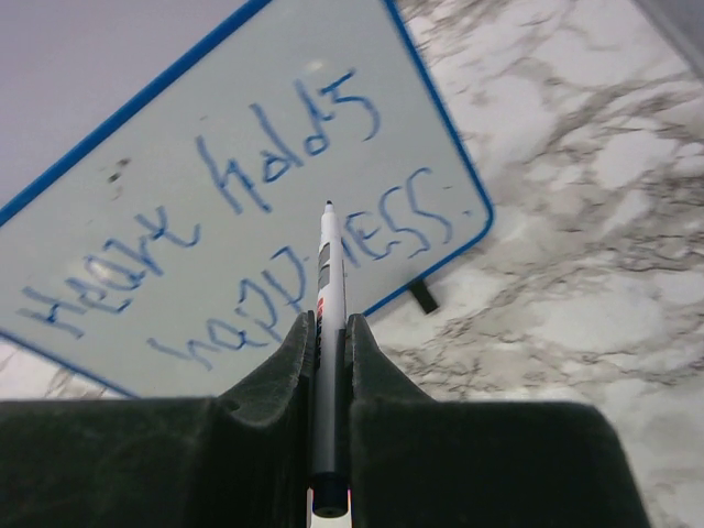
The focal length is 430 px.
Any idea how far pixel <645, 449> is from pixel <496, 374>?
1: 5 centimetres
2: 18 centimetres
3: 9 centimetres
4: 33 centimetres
3
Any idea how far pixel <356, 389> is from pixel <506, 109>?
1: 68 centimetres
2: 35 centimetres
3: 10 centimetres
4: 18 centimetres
2
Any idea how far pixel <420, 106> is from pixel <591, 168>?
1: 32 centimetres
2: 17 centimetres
2
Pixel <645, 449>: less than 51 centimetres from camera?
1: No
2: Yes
2
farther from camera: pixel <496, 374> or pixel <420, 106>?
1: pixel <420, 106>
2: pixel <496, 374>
2
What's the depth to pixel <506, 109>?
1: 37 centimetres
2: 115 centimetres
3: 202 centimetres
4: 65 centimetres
1
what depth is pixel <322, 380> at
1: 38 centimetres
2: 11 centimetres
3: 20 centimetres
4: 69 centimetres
2
